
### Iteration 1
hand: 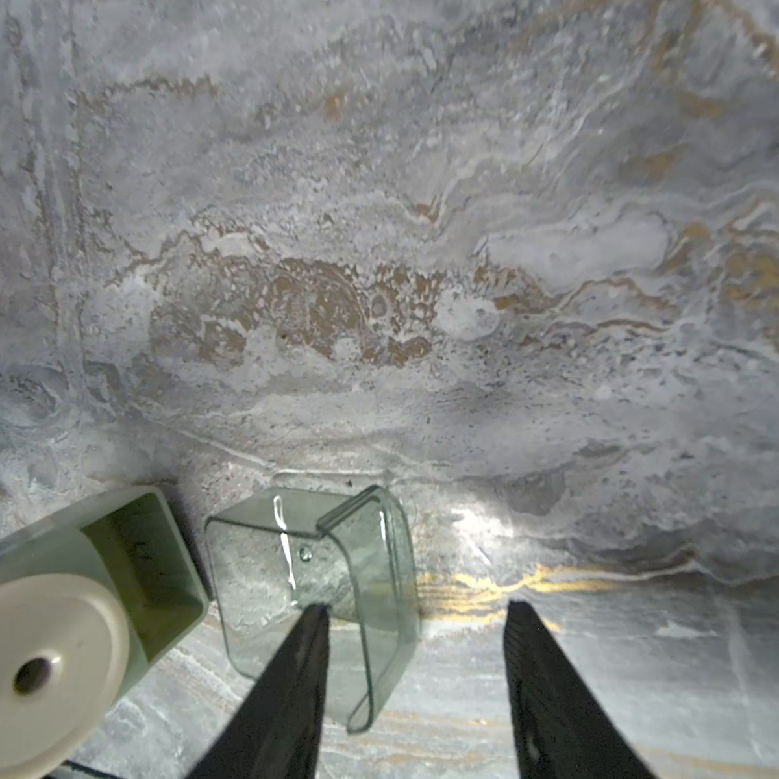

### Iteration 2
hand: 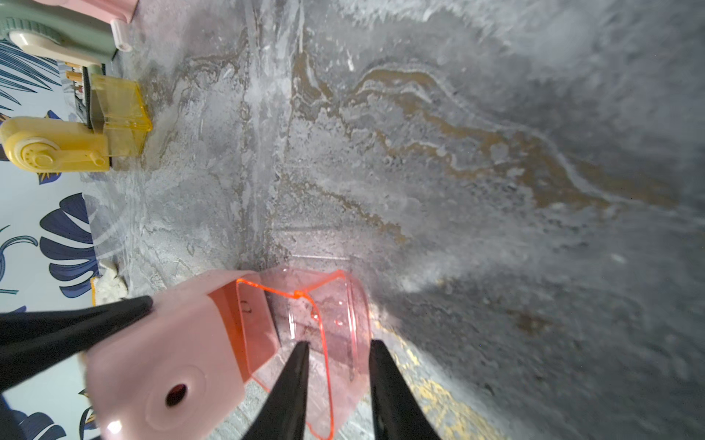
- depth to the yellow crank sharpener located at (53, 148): 28cm.
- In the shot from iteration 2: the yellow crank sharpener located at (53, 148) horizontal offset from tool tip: 33cm left.
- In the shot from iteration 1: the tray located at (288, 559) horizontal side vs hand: Left.
